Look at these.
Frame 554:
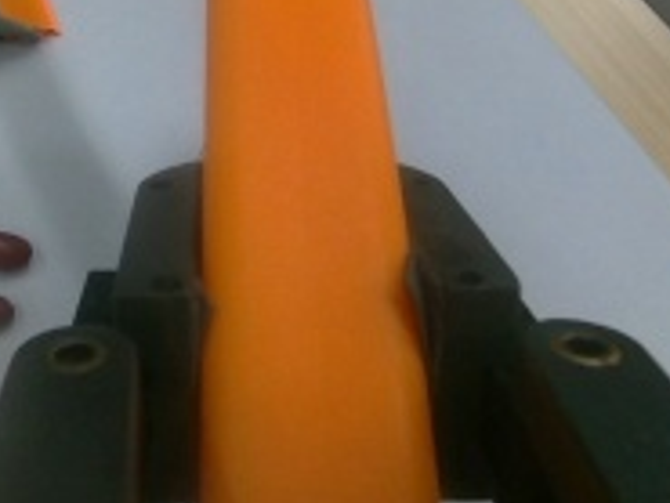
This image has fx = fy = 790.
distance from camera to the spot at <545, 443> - 0.068 m.
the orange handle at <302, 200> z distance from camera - 0.085 m.
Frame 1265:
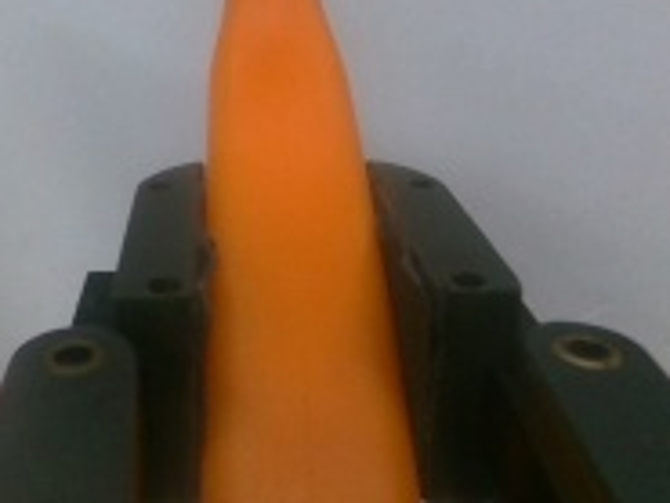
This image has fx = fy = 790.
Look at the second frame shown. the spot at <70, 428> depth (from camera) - 0.060 m.
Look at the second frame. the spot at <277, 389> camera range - 0.080 m.
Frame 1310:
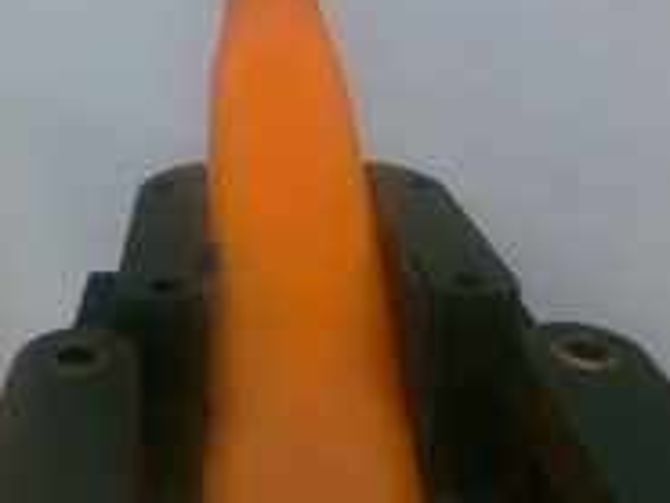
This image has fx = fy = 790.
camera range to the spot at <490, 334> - 0.081 m.
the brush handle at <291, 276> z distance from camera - 0.091 m.
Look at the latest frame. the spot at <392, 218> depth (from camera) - 0.096 m.
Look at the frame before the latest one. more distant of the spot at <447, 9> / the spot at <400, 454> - The spot at <447, 9>.
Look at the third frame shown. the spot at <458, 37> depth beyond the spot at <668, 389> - 0.190 m.
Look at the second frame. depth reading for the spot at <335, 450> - 0.076 m.
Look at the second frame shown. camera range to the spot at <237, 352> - 0.083 m.
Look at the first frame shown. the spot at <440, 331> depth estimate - 0.080 m.
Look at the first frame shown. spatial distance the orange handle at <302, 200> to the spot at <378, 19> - 0.175 m.
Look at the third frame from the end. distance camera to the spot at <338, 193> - 0.086 m.
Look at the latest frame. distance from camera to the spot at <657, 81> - 0.252 m.
